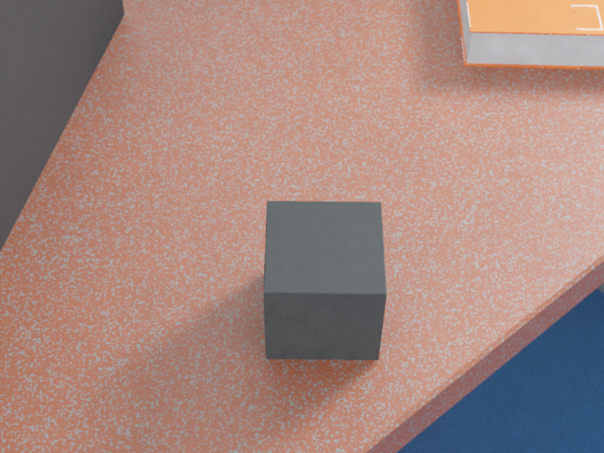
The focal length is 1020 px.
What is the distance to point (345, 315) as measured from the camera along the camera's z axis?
435 mm

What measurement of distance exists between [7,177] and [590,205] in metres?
0.29

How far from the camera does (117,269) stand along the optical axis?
0.49 meters

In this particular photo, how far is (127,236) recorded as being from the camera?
0.51 meters

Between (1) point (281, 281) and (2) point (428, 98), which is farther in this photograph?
(2) point (428, 98)

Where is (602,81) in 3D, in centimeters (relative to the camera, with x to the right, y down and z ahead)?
(17.1, -8.3, 58.3)

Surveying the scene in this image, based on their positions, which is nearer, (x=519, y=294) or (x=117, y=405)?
(x=117, y=405)

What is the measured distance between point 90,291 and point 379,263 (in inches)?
5.67

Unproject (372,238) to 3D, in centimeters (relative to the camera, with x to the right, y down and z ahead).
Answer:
(3.0, 0.5, 44.2)

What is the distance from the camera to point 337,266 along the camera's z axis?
1.417 ft

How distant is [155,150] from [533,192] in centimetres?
20.0

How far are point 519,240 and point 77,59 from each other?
0.25 m

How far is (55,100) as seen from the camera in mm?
536

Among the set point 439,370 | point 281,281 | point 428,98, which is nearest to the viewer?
point 281,281

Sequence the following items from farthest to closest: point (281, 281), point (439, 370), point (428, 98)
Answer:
point (428, 98) → point (439, 370) → point (281, 281)

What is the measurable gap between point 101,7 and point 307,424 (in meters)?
0.28

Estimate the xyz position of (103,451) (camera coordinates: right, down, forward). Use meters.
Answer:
(-0.084, 0.095, 0.433)

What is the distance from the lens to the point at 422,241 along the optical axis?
1.663ft

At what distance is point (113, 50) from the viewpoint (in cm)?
59.7

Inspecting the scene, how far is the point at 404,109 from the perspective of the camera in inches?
22.33

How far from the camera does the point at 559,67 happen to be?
589 mm

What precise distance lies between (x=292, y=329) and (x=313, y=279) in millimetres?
29
